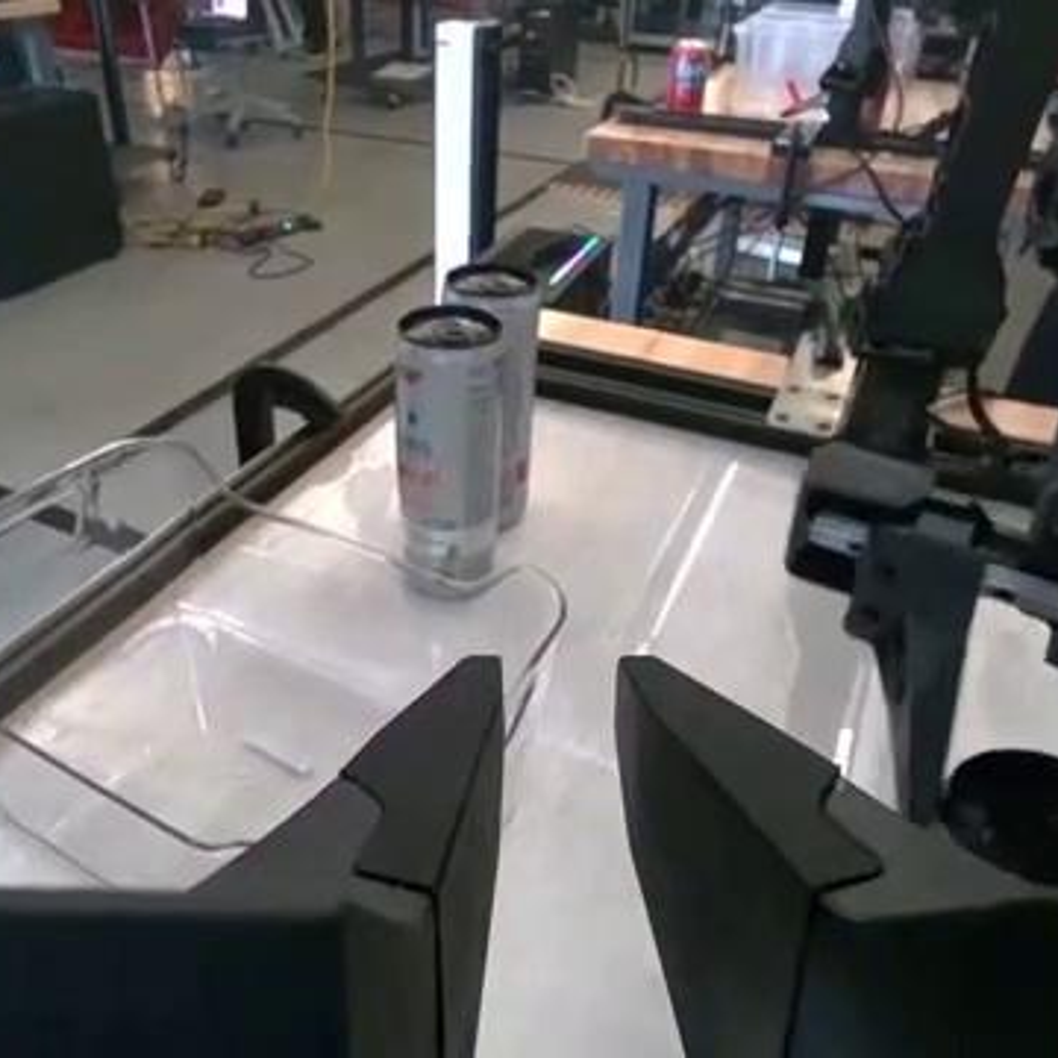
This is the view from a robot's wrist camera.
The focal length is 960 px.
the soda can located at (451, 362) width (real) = 2.1 inches
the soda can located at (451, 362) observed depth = 18.3 inches
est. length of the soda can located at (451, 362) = 5.8 inches
